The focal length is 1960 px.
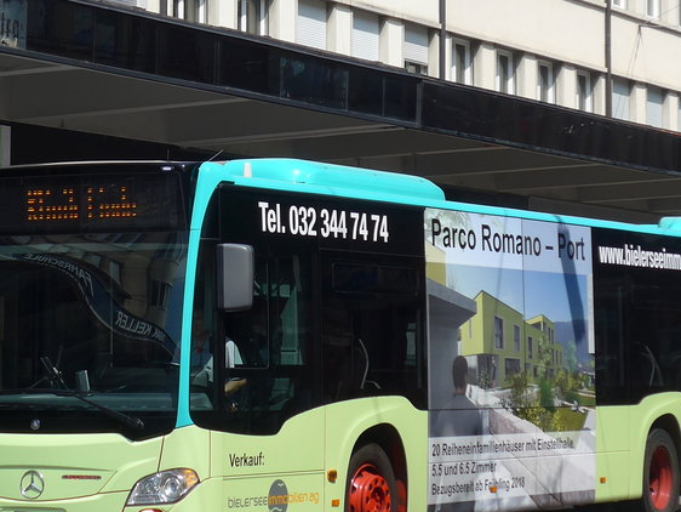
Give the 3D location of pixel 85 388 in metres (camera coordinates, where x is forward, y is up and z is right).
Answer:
(12.53, -0.85, -1.64)

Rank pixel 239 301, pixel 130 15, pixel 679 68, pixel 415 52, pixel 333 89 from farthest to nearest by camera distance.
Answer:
1. pixel 679 68
2. pixel 415 52
3. pixel 333 89
4. pixel 130 15
5. pixel 239 301

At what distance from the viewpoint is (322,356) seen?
1358cm

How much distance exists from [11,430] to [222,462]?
1.42 metres

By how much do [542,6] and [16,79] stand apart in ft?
58.8

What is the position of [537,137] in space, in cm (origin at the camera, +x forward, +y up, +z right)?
(2894, 174, 289)

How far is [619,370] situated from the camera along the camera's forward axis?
17.6 m

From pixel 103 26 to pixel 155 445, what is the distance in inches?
331

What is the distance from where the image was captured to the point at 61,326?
1262 centimetres

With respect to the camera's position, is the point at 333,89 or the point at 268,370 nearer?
the point at 268,370

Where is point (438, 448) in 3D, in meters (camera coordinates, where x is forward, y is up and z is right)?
(14.91, -1.45, 0.73)

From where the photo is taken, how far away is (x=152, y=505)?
12330 mm

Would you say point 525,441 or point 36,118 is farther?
point 36,118

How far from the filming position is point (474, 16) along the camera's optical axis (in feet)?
117

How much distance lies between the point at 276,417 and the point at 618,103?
96.3 feet

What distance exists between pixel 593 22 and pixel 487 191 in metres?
6.29

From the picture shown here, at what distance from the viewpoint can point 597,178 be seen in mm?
34338

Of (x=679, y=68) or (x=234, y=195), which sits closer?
(x=234, y=195)

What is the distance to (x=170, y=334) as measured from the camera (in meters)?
12.4

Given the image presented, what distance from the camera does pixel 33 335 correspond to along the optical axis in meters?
12.7

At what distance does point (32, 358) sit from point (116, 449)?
2.86 ft

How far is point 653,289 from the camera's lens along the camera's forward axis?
18.3 metres

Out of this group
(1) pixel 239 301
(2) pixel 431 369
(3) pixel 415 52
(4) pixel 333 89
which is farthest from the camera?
(3) pixel 415 52
